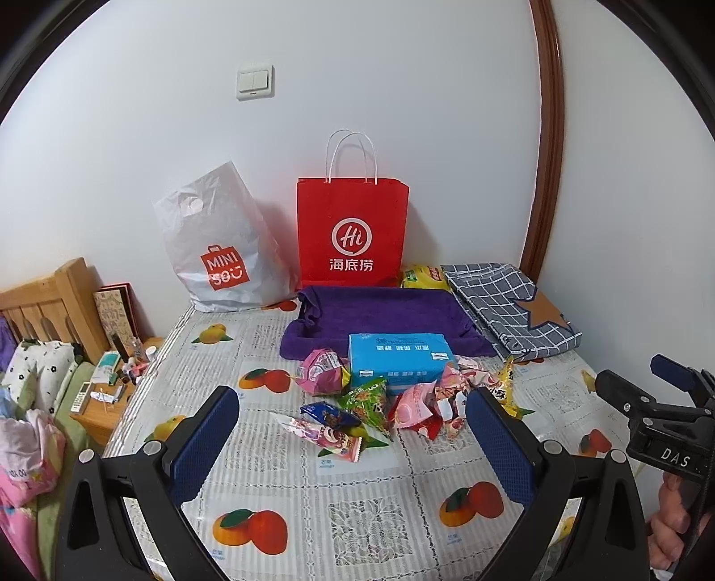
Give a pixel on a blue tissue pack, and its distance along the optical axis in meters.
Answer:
(397, 359), 0.375 meters

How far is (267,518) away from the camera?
0.716 ft

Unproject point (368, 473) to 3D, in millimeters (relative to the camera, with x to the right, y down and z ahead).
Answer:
(18, 187, 276)

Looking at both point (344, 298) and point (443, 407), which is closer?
point (443, 407)

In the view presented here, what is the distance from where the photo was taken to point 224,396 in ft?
0.307

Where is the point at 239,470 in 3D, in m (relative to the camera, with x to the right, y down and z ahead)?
(-0.134, 0.189, 0.266)

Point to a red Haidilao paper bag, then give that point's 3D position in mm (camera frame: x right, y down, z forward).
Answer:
(352, 233), at (0, -163, 563)

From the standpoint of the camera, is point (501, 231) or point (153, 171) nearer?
point (153, 171)

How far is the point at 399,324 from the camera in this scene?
554 millimetres

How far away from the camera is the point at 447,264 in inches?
29.40

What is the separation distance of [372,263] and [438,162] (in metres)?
0.316

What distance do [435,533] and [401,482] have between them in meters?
0.076

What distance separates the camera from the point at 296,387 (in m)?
0.399

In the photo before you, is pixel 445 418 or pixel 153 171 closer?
pixel 445 418

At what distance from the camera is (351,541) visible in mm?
204

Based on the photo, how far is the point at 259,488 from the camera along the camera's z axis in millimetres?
250

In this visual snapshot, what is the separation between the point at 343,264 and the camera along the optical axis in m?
0.601

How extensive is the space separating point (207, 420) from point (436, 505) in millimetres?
278

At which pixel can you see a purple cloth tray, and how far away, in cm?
(380, 313), 58.9 cm

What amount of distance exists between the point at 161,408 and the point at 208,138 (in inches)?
22.97

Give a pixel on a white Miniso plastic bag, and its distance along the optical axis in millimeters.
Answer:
[219,250], 497 millimeters
